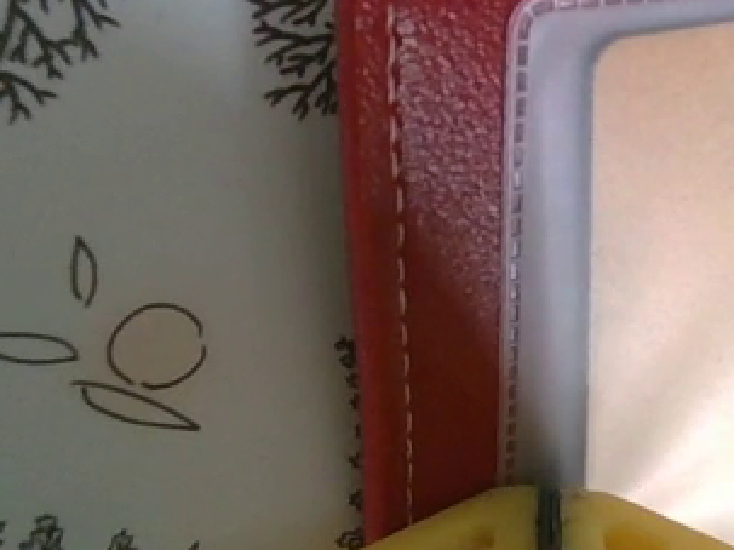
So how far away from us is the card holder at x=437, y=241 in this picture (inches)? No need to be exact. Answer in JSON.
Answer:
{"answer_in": 3}
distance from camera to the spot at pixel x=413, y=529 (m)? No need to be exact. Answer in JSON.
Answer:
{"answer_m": 0.08}
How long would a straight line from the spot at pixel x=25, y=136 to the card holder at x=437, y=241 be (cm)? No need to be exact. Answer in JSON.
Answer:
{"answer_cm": 3}
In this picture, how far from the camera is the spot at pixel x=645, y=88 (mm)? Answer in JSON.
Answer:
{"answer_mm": 81}
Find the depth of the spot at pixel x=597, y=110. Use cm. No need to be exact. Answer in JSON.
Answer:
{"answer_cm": 8}
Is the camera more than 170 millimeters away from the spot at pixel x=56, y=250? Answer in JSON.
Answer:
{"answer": false}
